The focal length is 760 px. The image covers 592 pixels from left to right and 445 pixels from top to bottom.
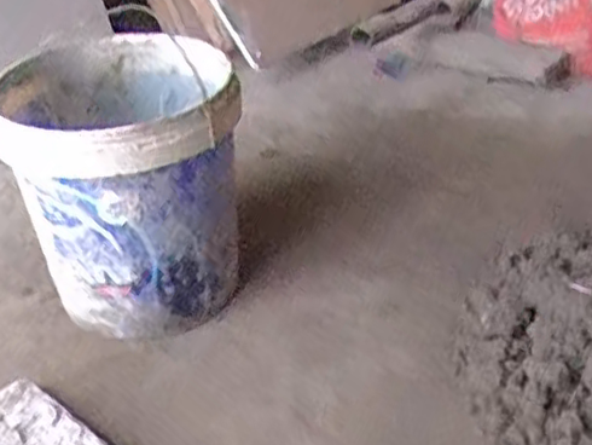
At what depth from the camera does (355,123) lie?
4.737 ft

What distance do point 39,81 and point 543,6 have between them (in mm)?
1027

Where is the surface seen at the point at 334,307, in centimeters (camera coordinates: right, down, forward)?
(5.2, 11.6, 103.7)

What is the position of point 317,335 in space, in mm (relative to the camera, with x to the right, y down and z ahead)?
(28, 149, 1001)

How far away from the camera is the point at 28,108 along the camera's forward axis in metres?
0.99

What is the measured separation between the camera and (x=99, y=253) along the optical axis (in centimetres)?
90.4

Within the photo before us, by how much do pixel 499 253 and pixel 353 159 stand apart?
1.497 ft

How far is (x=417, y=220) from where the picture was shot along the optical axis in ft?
3.84

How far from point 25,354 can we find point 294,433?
0.37 m

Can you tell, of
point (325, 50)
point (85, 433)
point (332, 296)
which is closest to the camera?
point (85, 433)

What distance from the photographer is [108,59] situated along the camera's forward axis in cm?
103.0

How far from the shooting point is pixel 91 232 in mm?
885

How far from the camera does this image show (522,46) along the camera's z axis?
1.61 metres

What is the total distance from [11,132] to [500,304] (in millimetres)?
632

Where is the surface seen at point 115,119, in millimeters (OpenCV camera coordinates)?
(-250, -143, 1053)

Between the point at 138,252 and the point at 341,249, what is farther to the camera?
the point at 341,249

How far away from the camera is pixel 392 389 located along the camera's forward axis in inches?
36.17

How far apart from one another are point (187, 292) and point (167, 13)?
82.4 centimetres

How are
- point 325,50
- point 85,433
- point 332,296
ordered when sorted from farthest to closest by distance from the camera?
point 325,50
point 332,296
point 85,433

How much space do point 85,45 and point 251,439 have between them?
55.6 cm

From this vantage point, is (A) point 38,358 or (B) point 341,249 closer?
(A) point 38,358

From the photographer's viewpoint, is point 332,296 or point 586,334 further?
point 332,296

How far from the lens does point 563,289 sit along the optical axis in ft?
3.09
